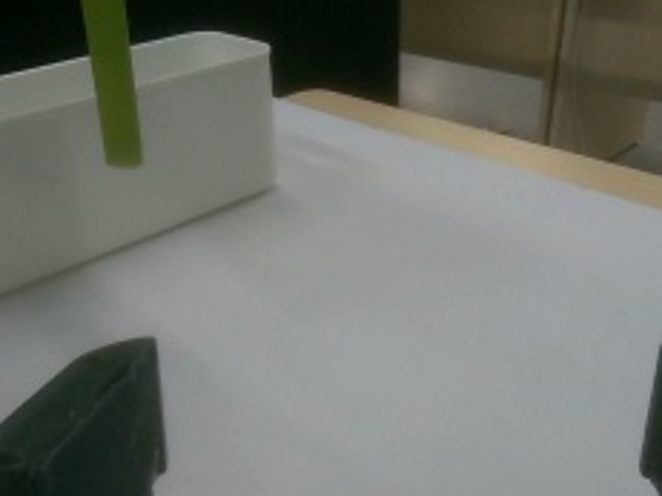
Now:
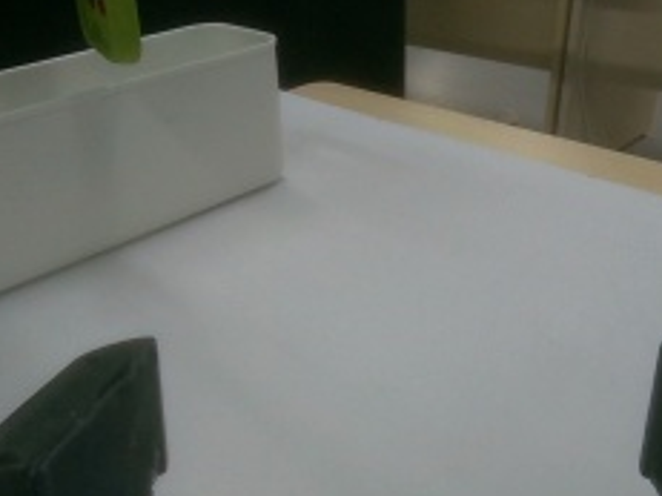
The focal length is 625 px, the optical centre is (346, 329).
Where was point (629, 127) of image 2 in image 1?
[620, 136]
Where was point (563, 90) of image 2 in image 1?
[555, 99]
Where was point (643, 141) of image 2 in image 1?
[634, 151]
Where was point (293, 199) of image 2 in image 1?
[287, 206]
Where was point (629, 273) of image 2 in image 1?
[618, 283]
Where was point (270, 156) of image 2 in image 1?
[265, 163]
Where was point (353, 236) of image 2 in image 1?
[347, 244]
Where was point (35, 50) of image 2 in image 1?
[31, 55]
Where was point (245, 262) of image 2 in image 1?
[238, 269]
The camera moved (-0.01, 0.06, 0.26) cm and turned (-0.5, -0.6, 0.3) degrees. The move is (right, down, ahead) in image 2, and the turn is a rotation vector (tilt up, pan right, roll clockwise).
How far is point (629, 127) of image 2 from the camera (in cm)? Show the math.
In image 1: (620, 136)
Lens distortion: small
Without the rotation = (620, 136) rotated by (0.5, 0.6, -0.3) degrees = (628, 128)
Parallax in x = 628 - 629 = -1 px, too small to triangulate
Estimated depth ≈ 214.5 cm
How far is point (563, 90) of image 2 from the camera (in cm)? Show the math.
In image 1: (555, 99)
Lens distortion: small
Without the rotation = (555, 99) rotated by (0.5, 0.6, -0.3) degrees = (562, 91)
Parallax in x = 562 - 563 = -1 px, too small to triangulate
Estimated depth ≈ 176.6 cm
